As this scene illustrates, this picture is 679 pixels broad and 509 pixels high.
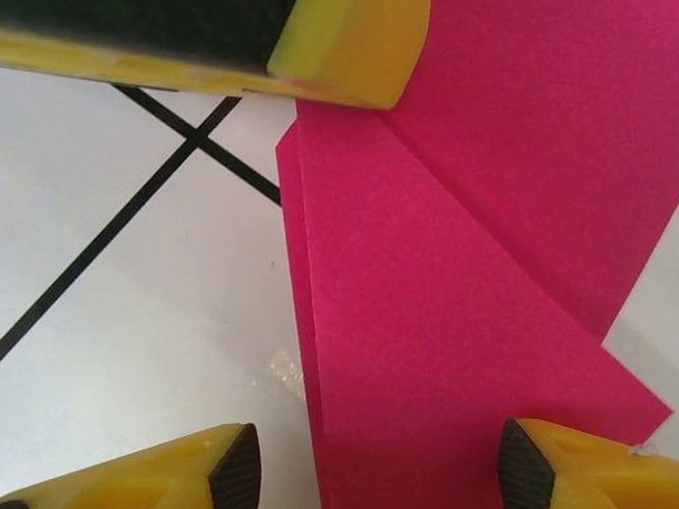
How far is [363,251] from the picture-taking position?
0.374 ft

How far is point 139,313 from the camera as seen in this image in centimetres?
12.7

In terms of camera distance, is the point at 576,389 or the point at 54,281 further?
the point at 54,281

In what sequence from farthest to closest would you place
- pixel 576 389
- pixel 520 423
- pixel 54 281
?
pixel 54 281, pixel 576 389, pixel 520 423

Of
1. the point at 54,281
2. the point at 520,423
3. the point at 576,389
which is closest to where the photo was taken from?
the point at 520,423

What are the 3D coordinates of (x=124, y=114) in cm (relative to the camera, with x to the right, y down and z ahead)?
(-5.8, -3.8, 14.3)

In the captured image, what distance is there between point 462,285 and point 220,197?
0.065 metres

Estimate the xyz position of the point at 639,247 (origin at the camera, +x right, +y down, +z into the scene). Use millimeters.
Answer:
(74, -2, 123)

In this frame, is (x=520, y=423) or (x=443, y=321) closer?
(x=520, y=423)

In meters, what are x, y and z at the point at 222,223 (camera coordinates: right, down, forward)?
(-0.029, -0.008, 0.132)

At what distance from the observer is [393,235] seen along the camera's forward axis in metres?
0.115

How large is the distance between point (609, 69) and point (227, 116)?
0.102m

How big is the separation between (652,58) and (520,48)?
1.41 inches

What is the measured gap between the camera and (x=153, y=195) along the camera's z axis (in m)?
0.136

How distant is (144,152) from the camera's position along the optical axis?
0.139 metres

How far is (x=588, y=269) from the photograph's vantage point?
12.1cm

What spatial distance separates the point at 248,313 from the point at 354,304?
0.094 feet

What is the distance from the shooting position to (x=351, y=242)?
114 millimetres

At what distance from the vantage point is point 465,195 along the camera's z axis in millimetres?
125

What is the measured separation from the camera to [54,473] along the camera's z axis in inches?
4.61

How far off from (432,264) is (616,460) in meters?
0.055

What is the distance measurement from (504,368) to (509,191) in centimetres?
4.4
